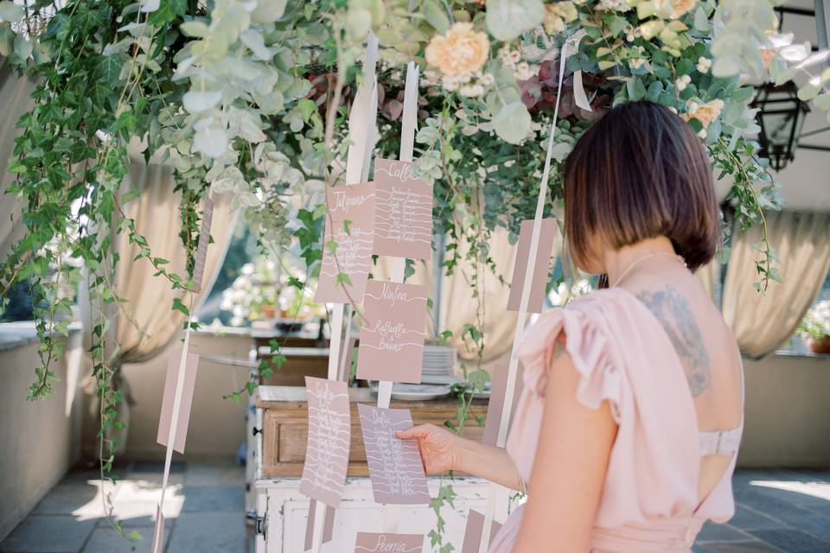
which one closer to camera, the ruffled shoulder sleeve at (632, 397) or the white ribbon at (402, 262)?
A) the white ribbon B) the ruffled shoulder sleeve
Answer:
B
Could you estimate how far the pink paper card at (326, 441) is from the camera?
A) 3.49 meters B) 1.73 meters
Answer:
B
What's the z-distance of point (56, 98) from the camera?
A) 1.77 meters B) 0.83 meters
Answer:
A
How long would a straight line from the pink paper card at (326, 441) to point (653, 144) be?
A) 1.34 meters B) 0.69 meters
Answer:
B
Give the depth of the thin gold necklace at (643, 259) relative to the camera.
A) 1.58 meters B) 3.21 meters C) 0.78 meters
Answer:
A
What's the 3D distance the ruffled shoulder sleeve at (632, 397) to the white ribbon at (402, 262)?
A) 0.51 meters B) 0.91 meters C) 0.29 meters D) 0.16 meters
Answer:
A
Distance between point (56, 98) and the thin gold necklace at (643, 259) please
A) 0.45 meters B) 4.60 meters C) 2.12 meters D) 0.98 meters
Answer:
D
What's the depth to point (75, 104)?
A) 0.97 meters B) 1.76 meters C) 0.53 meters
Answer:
B
